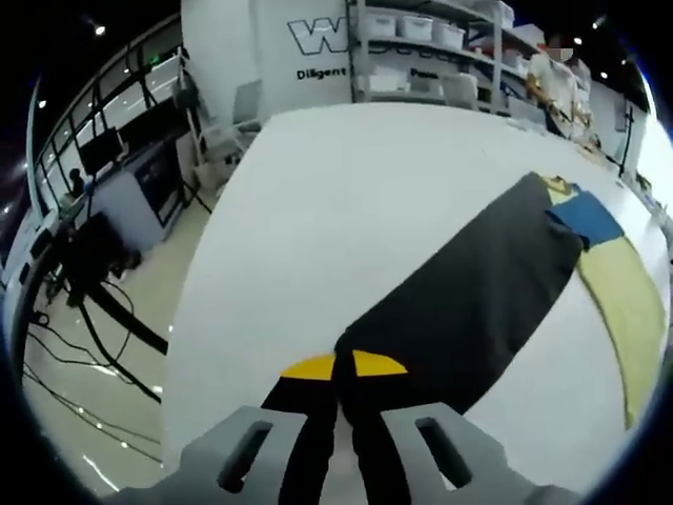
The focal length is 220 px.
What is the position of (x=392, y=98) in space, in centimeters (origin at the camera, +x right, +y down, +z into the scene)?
(48.0, -144.1, 170.0)

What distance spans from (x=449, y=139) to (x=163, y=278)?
68.26 inches

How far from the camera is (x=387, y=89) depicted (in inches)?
62.10

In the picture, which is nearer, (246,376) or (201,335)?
(246,376)

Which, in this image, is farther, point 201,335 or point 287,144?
point 287,144

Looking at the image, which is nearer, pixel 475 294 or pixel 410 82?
pixel 475 294

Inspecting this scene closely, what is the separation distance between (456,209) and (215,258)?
0.26 metres

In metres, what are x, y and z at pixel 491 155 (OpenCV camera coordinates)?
(0.305, -0.197, 0.348)

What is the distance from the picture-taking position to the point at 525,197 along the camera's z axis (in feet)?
0.77

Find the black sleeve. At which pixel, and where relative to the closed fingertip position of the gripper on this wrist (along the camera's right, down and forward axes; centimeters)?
[473,284], offset (10.5, -2.5, 2.6)

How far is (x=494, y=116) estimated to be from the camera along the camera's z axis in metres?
0.78

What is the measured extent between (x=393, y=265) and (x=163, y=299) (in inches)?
59.61

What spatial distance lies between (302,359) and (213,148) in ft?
7.14

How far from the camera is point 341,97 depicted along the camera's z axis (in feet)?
6.66

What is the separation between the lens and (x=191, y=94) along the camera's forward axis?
1.30 m

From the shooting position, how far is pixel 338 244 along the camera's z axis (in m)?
0.20

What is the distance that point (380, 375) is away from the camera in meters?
0.08

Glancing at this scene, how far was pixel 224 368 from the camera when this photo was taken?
121 mm
